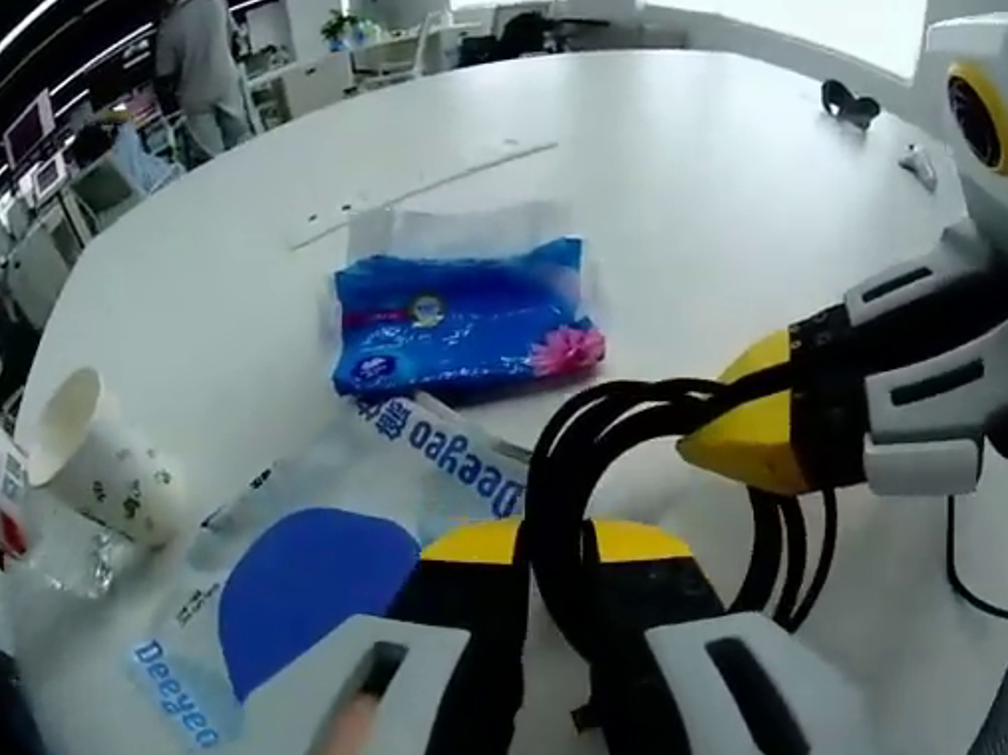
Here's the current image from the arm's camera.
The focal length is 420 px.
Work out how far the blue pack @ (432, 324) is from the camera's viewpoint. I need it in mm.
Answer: 209 millimeters
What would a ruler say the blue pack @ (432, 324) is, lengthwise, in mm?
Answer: 123 millimeters
